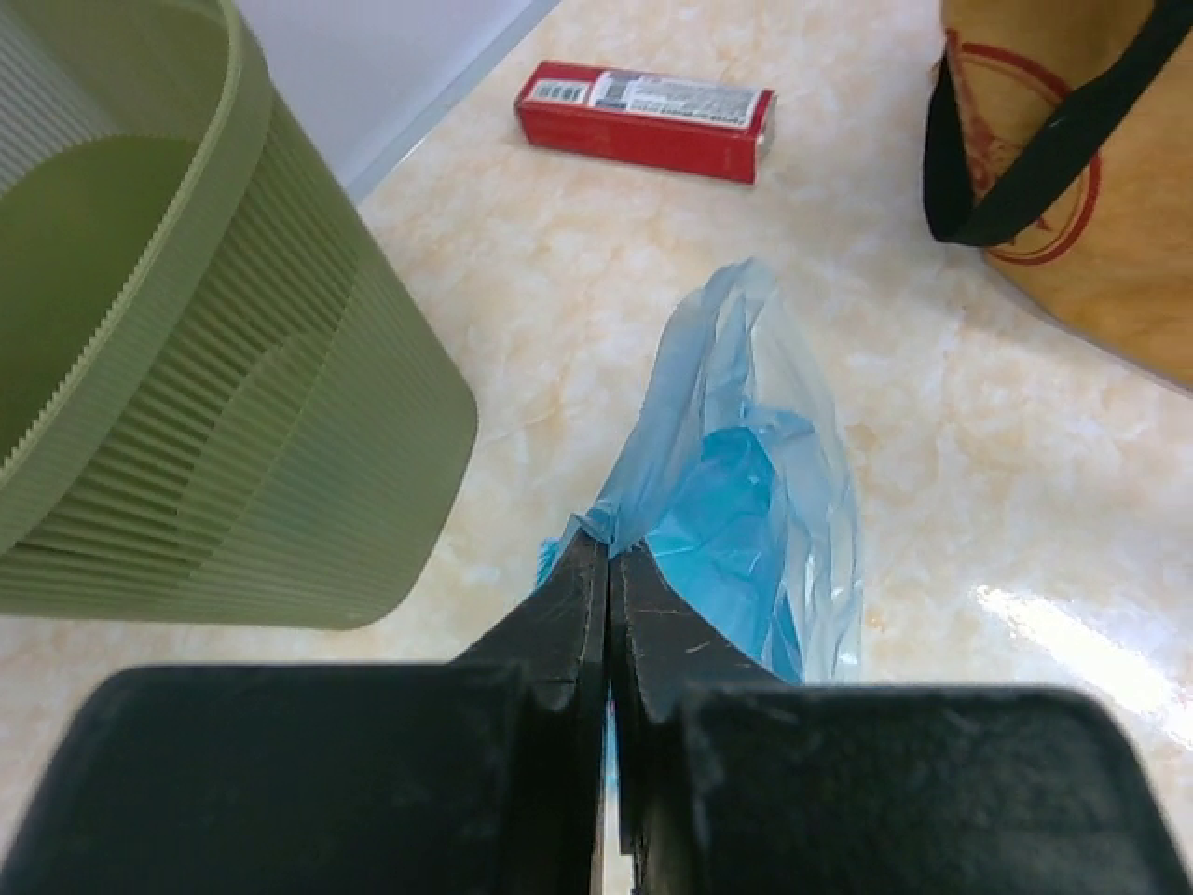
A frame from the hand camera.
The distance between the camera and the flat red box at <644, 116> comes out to fifty-one centimetres.
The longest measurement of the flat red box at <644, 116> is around nineteen centimetres.
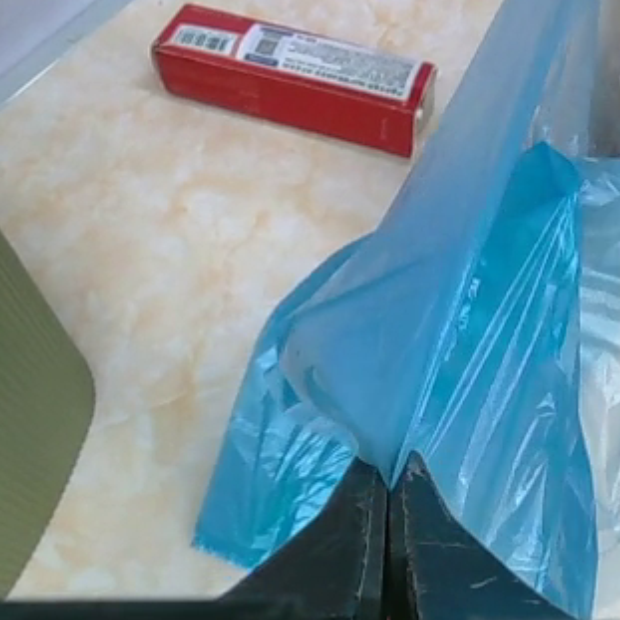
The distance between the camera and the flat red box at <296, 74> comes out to fifty-one centimetres.
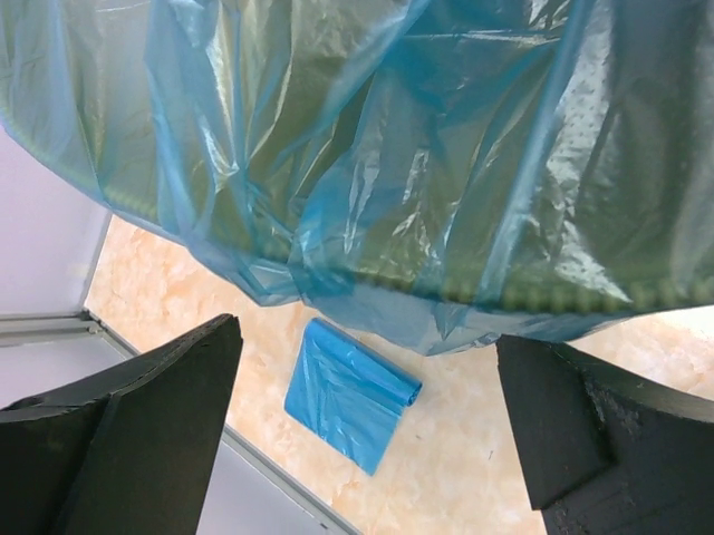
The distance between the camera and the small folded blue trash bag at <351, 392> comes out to thirty-nine centimetres.
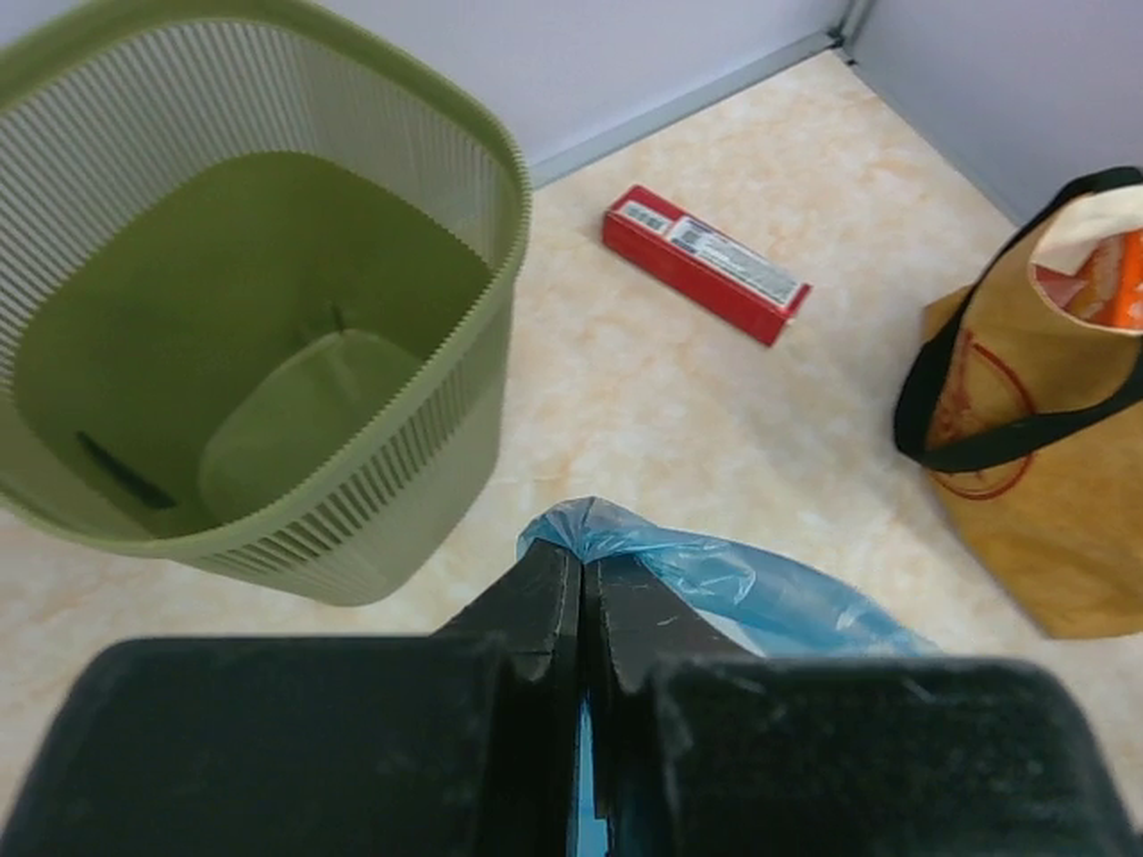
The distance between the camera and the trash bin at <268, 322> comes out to fifty-three centimetres.
